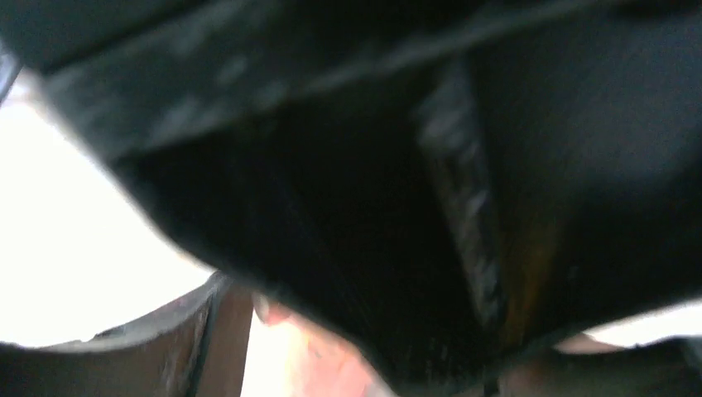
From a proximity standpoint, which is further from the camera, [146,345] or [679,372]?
[146,345]

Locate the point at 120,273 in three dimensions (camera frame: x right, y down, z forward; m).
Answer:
(-0.132, 0.042, 0.203)

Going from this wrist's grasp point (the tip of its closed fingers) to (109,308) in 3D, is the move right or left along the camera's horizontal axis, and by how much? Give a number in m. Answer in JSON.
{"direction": "left", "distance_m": 0.125}

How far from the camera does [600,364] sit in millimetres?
48

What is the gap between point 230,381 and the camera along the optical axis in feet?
0.35

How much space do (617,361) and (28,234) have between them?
0.921ft

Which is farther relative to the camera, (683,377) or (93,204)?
(93,204)

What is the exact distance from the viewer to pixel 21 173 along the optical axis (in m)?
0.24

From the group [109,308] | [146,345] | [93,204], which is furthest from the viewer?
[93,204]

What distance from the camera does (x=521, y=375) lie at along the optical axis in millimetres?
64

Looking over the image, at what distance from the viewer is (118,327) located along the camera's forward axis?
65 mm

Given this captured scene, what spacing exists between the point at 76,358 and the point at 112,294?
18.0 cm

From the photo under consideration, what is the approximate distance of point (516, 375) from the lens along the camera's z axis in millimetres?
66

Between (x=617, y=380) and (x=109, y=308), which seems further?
(x=109, y=308)

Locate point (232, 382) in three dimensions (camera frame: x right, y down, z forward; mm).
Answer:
(-36, 55, 107)

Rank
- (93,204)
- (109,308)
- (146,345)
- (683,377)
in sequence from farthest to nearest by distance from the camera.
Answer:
(93,204), (109,308), (146,345), (683,377)

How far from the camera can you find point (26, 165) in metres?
0.25

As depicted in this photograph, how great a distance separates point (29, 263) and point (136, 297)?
65mm

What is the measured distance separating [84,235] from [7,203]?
2.26 inches

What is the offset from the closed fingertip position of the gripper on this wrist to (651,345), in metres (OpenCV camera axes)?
(0.039, -0.004, -0.108)

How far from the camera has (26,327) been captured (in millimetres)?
177

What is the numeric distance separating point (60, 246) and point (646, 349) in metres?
0.27

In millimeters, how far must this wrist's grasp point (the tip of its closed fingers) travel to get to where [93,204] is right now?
186

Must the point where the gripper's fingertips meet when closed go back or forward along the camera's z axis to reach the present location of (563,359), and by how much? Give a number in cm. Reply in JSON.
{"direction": "back", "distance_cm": 9.6}

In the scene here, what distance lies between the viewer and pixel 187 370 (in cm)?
7.6

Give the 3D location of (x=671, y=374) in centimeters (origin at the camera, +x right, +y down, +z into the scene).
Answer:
(3.5, 1.9, 3.8)

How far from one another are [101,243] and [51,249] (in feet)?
0.08
